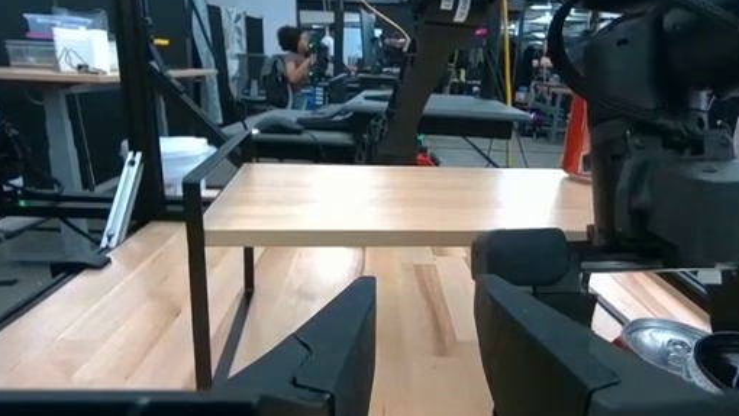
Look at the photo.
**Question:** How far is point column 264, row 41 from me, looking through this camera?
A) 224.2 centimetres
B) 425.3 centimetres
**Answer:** B

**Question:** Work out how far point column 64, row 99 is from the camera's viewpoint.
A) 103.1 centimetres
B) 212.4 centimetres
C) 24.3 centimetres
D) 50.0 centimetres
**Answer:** B

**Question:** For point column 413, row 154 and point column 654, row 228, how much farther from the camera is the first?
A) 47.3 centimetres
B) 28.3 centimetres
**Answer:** A

